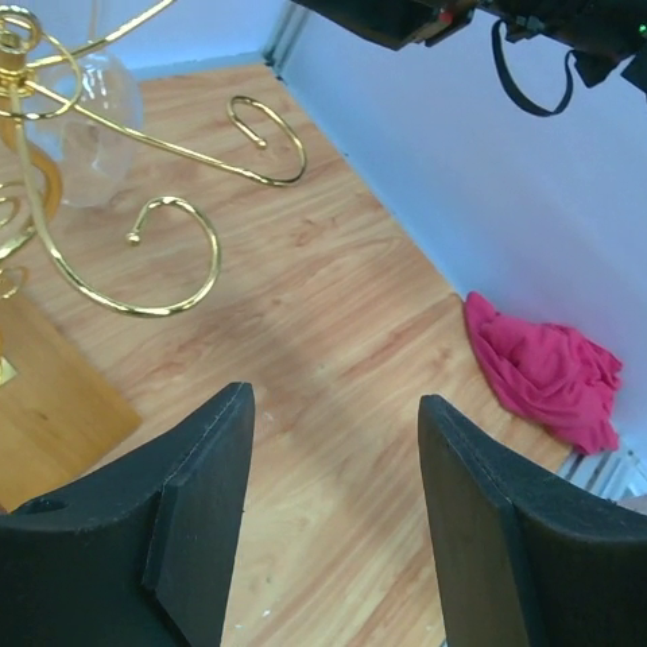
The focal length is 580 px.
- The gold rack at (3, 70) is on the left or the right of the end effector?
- Left.
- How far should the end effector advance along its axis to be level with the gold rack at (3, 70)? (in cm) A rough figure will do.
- ~14 cm.
